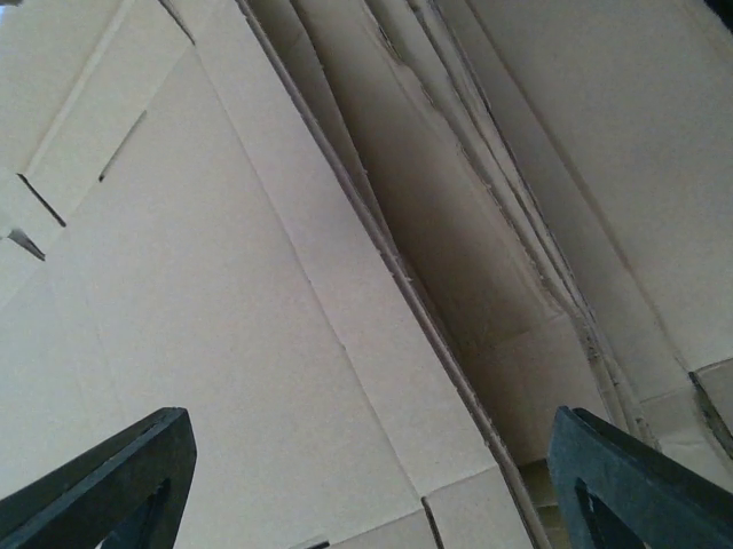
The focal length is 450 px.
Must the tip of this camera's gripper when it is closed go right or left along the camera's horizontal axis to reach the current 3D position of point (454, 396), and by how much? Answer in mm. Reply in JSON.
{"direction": "right", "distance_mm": 24}

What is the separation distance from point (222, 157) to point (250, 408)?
0.320 feet

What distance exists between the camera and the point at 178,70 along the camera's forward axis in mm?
192

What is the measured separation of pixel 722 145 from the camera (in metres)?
0.145

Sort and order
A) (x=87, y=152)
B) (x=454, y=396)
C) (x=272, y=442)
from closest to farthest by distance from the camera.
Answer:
(x=454, y=396), (x=272, y=442), (x=87, y=152)

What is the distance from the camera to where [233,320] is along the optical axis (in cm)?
17.2

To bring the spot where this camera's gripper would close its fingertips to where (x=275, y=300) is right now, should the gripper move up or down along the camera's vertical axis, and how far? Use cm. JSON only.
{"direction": "up", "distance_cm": 2.5}

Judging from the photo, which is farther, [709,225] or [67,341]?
[67,341]

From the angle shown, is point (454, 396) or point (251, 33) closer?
point (454, 396)

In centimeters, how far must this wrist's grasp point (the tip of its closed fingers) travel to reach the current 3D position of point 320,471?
6.5

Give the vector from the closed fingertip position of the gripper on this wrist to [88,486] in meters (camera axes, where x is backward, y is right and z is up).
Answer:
(0.037, -0.038, 0.006)

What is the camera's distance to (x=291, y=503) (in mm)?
155

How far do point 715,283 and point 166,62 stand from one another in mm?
229

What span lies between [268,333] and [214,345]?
1.14 inches

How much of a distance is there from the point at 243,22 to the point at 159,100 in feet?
0.177

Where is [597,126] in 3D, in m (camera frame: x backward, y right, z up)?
(-0.165, 0.087, 0.055)

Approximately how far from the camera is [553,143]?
172 millimetres

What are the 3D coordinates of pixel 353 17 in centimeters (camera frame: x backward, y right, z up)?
(-17.5, -0.4, 10.1)

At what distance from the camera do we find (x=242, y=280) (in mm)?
169

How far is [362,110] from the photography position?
6.99 inches

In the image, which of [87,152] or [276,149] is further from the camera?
[87,152]

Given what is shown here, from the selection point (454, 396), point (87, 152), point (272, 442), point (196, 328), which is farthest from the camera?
point (87, 152)

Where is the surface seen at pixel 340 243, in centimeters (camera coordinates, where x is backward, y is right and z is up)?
(-14.8, -0.8, 1.0)

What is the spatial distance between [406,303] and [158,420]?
77 millimetres

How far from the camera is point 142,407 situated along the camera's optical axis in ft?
0.654

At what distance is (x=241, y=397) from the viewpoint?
16.9 cm

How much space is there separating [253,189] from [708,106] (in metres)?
0.159
